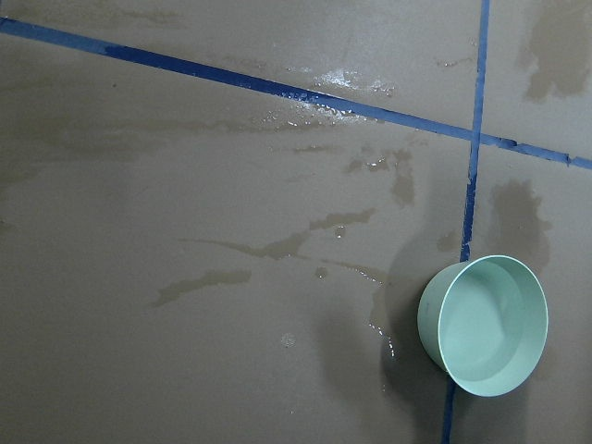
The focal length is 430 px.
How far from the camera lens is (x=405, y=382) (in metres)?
0.383

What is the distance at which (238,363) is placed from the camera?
33.0 cm

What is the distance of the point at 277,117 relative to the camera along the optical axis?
342 mm

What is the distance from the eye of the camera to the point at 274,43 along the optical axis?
1.119 ft

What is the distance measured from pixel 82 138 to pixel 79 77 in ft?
0.136

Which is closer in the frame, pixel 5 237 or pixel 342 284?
pixel 5 237

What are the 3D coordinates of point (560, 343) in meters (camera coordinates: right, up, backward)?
(0.277, -0.125, -0.450)

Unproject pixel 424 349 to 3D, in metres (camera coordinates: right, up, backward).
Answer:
(0.116, -0.113, -0.390)

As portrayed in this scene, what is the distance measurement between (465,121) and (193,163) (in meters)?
0.258

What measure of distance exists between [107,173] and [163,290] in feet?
0.299

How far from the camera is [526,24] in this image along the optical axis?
0.435m

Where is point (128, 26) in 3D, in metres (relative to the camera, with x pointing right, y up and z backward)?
(-0.119, 0.140, -0.303)

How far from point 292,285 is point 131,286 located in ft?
0.397

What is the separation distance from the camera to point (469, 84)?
409 mm

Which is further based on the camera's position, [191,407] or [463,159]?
[463,159]

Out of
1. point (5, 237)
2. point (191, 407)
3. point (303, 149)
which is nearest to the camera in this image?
point (5, 237)

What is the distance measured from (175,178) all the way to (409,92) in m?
0.219

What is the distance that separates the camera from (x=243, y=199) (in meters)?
0.332

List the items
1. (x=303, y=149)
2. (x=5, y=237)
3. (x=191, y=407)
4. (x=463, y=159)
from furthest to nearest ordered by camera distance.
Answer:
(x=463, y=159)
(x=303, y=149)
(x=191, y=407)
(x=5, y=237)

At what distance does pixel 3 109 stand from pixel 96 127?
56mm

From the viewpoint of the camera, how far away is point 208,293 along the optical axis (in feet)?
1.059

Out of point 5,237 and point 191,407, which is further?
point 191,407

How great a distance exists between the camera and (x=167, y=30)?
0.313 meters
